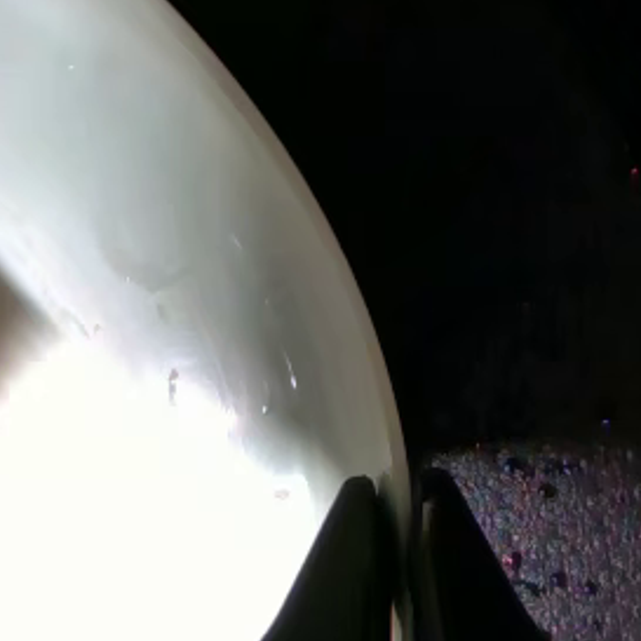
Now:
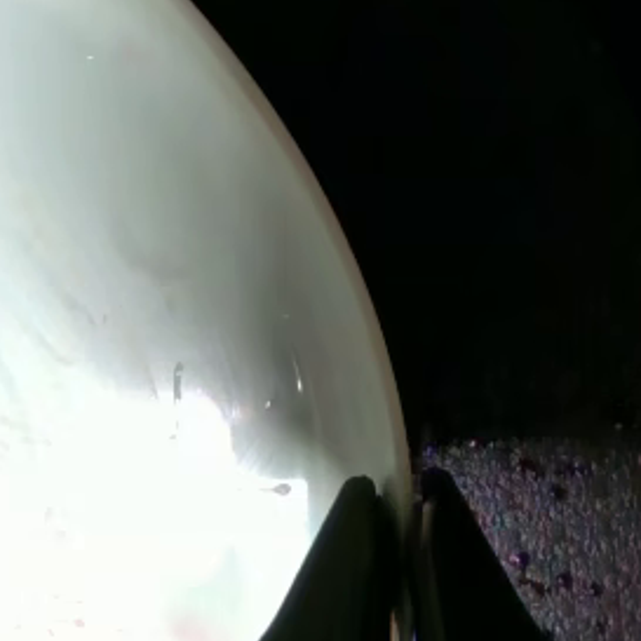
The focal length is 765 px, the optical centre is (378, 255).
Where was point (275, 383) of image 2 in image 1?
[271, 387]
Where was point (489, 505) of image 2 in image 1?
[479, 507]
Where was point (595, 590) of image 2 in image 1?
[590, 588]
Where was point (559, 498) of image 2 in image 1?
[550, 497]
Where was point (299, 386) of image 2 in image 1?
[293, 384]
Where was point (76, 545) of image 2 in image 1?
[61, 547]
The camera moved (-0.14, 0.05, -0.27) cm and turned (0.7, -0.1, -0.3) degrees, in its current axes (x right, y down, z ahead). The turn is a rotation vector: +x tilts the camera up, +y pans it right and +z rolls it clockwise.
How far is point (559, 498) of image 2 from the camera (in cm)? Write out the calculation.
In image 1: (550, 497)
Lens distortion: small
Without the rotation = (550, 497) rotated by (-0.7, 0.1, 0.3) degrees = (551, 508)
Shift in y = 508 - 498 = 10 px
Pixels from centre = 508 - 255 = 253 px
Depth = (focal length * move down - pixels from centre * move ahead) / shift = (765 * 0.05 - 253 * (-0.27)) / 10 = (38.25 - (-68.31)) / 10 = 106.56 / 10 = 10.7 cm
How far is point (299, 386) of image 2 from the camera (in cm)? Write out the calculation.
In image 1: (293, 384)
Lens distortion: small
Without the rotation = (293, 384) rotated by (-0.7, 0.1, 0.3) degrees = (293, 393)
Shift in y = 393 - 386 = 7 px, too small to triangulate
Estimated depth ≈ 10.1 cm
